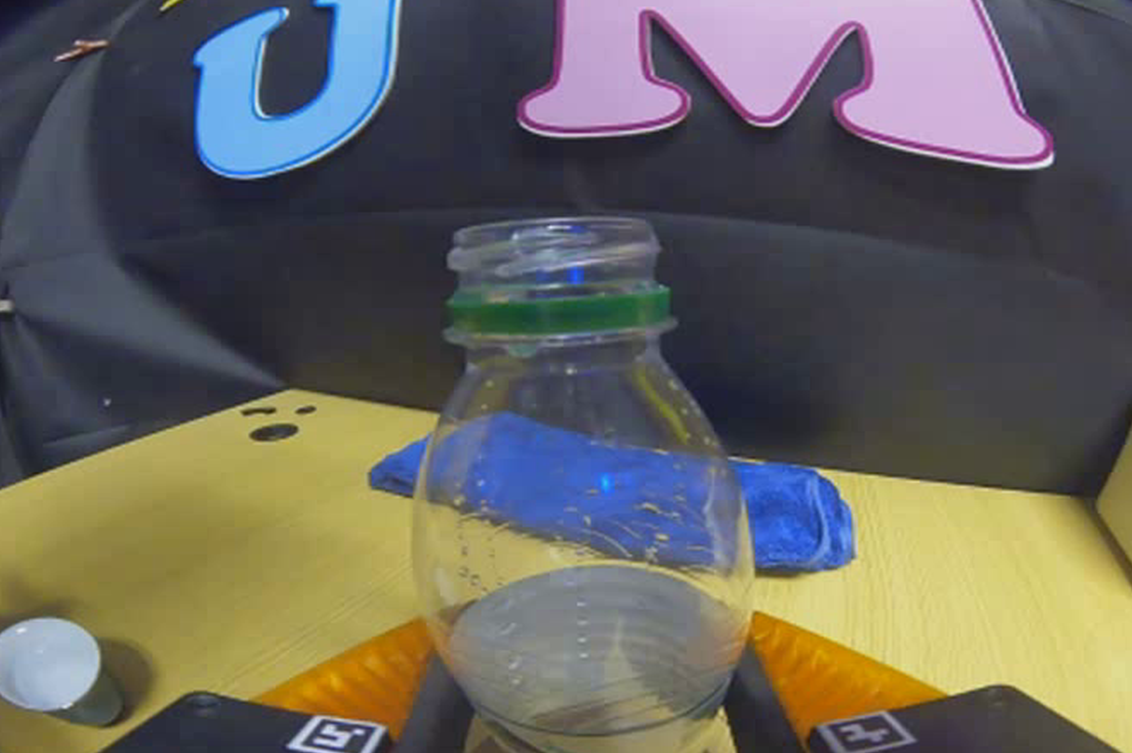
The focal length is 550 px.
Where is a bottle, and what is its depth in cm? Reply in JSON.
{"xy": [579, 551], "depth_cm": 8.7}
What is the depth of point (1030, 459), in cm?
33.8
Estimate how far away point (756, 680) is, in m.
0.104
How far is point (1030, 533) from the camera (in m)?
0.296
